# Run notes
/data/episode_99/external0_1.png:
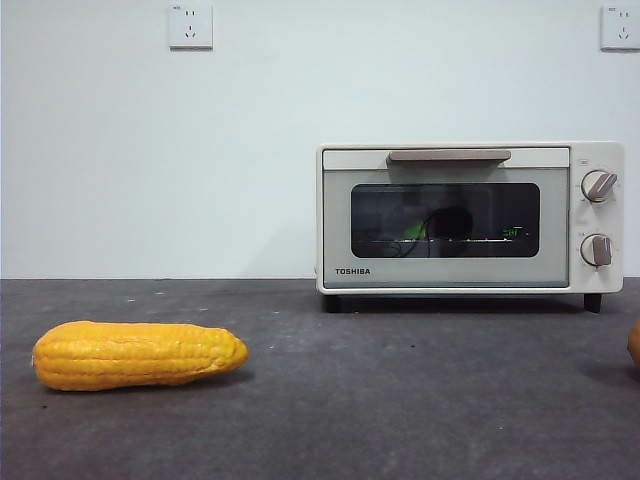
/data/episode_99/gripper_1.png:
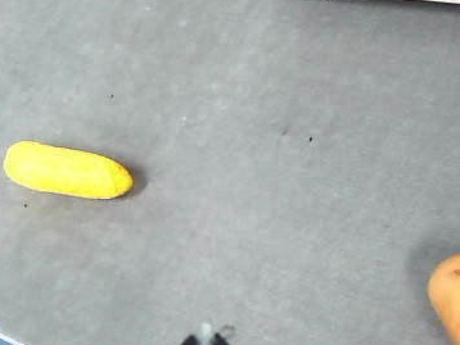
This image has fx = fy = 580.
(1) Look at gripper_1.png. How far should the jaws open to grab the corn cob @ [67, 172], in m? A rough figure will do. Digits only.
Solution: 0.04
